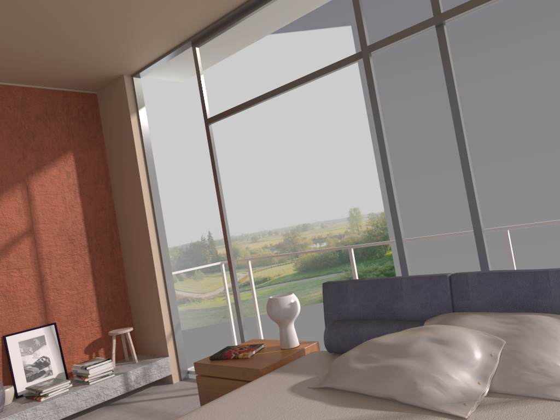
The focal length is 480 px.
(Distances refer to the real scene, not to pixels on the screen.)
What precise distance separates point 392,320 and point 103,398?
116 inches

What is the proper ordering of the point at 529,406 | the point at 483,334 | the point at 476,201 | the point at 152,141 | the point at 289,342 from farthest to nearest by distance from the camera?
the point at 152,141, the point at 289,342, the point at 476,201, the point at 483,334, the point at 529,406

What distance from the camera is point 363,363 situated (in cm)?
217

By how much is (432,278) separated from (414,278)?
0.10 metres

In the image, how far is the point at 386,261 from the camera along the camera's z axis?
2277cm

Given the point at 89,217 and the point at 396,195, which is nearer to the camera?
the point at 396,195

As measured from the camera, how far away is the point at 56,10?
3.49 meters

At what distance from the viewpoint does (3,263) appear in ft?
14.4

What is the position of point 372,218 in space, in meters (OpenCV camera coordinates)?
(4.36, 0.40, 22.80)

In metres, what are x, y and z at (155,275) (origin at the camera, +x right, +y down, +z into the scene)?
(-1.25, 0.66, 4.87)

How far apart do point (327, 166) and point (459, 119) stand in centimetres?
1989

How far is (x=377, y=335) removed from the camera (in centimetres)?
257

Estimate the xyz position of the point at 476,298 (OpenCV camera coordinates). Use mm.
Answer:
(975, 438, 2404)

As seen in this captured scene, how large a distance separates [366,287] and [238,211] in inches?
758

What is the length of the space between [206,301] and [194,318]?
2.83 ft

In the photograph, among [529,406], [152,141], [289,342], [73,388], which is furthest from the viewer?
[152,141]

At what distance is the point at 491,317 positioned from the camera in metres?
2.18

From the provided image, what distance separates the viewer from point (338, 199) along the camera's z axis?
22.6 metres

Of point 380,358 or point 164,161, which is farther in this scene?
point 164,161

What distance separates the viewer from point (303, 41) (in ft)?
75.1

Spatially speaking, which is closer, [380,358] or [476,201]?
[380,358]

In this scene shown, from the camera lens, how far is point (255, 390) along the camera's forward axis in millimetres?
2407

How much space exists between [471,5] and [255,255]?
19605mm
